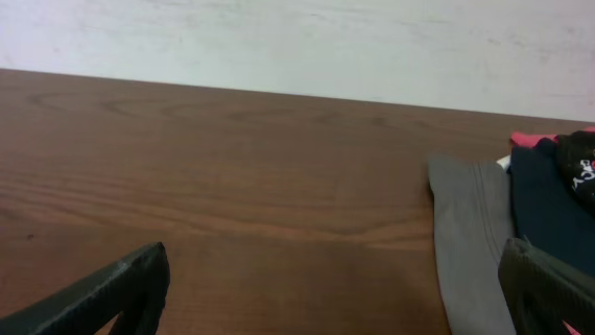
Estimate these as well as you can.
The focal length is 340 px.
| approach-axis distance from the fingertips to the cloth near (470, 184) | 261 mm |
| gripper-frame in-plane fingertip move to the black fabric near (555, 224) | 210 mm right / 127 mm down |
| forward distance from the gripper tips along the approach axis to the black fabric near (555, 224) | 185 mm |
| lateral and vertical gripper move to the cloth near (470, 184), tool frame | 157 mm right / 129 mm down |
